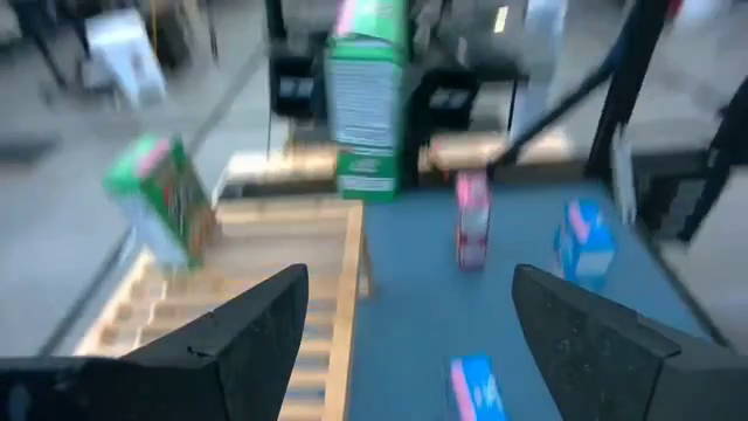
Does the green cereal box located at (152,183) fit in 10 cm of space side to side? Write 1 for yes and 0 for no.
1

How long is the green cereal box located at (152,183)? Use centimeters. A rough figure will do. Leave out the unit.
12

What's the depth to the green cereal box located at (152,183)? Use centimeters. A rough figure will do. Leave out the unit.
34

